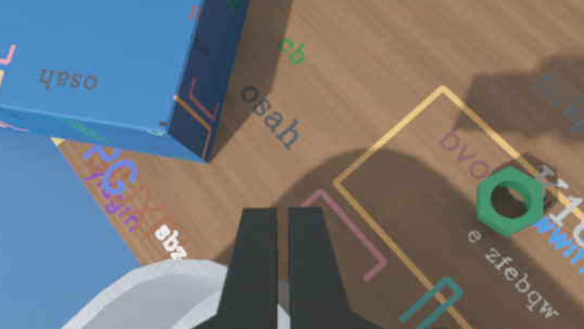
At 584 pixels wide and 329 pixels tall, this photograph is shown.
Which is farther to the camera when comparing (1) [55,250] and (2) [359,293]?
(1) [55,250]

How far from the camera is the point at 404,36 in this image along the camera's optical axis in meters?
0.208

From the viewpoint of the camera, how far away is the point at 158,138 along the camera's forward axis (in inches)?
7.24

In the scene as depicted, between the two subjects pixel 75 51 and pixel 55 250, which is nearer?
pixel 75 51

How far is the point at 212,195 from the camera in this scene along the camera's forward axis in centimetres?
20.7

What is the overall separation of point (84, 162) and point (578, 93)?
0.189m

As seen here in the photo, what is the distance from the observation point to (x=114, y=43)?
0.186 m

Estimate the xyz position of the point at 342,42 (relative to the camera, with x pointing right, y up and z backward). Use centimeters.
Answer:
(2.0, 4.8, -21.3)

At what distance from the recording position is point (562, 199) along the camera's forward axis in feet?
0.596

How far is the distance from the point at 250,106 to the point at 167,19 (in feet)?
0.154

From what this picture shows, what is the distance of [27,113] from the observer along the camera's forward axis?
19.1 cm

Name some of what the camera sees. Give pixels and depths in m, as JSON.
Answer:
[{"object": "nut", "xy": [523, 188], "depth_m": 0.178}, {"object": "box", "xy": [98, 55], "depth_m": 0.186}]

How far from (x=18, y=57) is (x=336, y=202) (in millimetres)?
124

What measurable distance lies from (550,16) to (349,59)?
7.4 centimetres

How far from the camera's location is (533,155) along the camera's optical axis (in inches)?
7.37

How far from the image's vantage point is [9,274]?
8.49 inches

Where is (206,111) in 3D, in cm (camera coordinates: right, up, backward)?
(-3.2, 1.9, -20.0)
